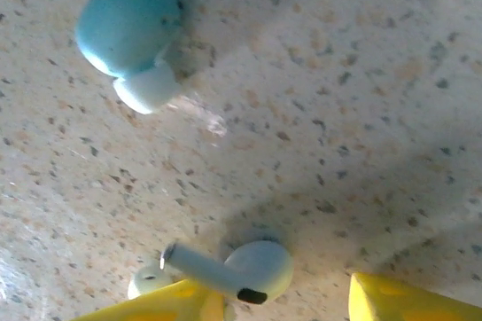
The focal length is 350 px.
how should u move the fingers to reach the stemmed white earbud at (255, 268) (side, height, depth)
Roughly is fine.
left by 8 mm / up by 11 mm / back by 3 mm
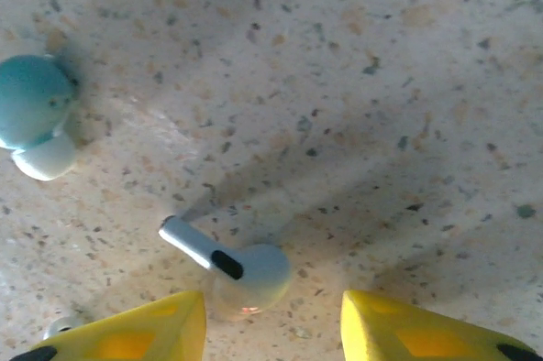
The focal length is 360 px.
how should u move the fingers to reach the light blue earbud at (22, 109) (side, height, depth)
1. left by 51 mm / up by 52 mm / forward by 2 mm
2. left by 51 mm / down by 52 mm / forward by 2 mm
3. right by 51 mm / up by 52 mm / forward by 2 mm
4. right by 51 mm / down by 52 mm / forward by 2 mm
1. left by 51 mm / up by 52 mm / forward by 2 mm
